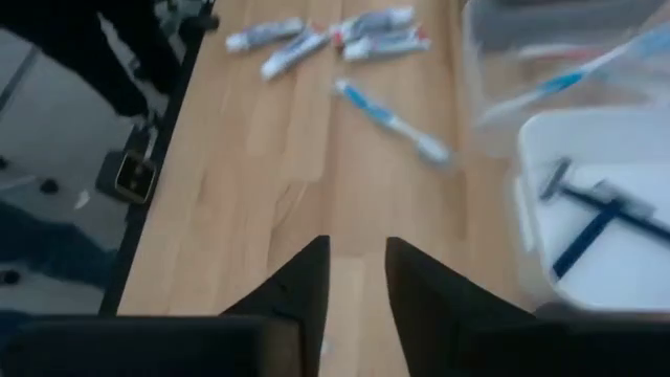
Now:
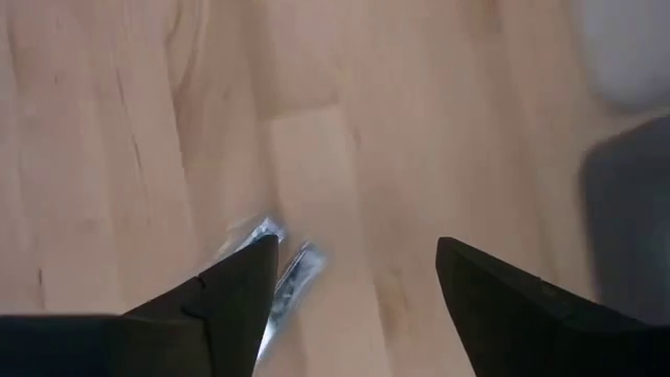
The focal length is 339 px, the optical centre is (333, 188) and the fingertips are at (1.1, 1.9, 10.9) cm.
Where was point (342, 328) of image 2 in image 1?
out of view
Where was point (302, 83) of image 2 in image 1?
[345, 240]
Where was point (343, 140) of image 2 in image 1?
[361, 279]
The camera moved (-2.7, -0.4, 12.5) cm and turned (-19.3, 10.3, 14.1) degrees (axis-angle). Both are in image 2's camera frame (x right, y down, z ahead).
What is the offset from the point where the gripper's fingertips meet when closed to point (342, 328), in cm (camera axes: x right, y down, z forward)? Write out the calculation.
Same point in image 1: out of view, so can't triangulate
Estimated depth ≈ 17.2 cm
Right of the camera = (x − centre x) × depth / focal length = (342 − 333) × 17.2 / 339 = 0.5 cm
Down from the camera = (y − centre y) × depth / focal length = (328 − 188) × 17.2 / 339 = 7.1 cm
From the fingertips = (right, down, depth) − fingertips = (0.5, 7.1, 17.2) − (1.1, 1.9, 10.9) = (-0.6, 5.2, 6.3) cm
Between the fingers? no
